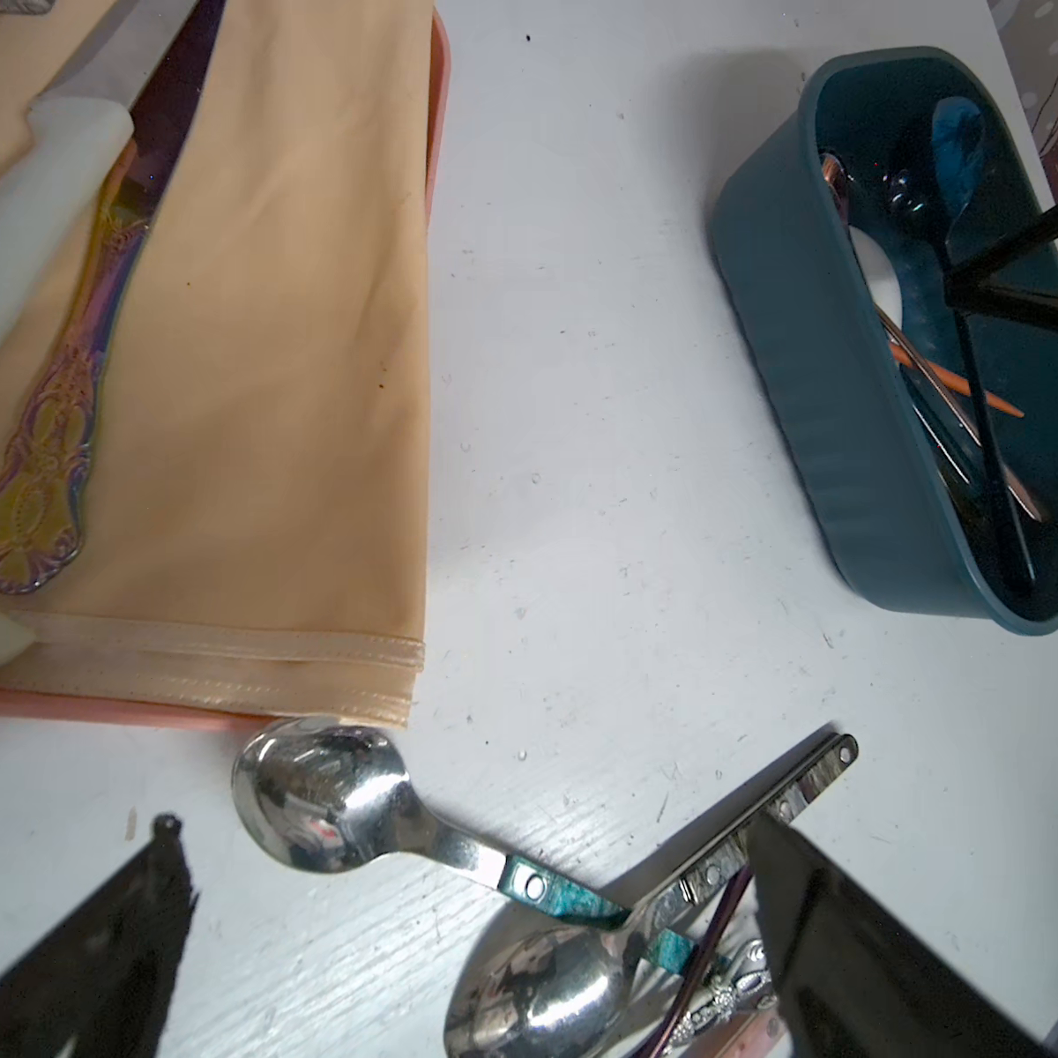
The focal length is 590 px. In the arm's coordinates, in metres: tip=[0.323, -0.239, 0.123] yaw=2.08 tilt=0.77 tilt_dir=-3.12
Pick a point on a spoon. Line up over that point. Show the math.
Spoon: pixel (542, 1004)
Going straight down, the gripper lands at: (351, 761)
Offset right in the picture: about 0.075 m
Offset up in the picture: about -0.084 m
Picture right, in the arm's axes = (cos(yaw), sin(yaw)) = (cos(2.08), sin(2.08)) = (-0.487, 0.873)
Picture up, in the arm's axes = (-sin(yaw), cos(yaw)) = (-0.873, -0.487)
Move = offset right * picture right + offset up * picture up = 0.075 * (-0.487, 0.873) + (-0.084) * (-0.873, -0.487) = (0.037, 0.106) m
Target = tip + move = (0.323, -0.239) + (0.037, 0.106) = (0.360, -0.133) m
Length of the move = sqrt(0.037^2 + 0.106^2) = 0.112 m
Lined up before the move (within 0.02 m)? 0.112 >= 0.02, so no
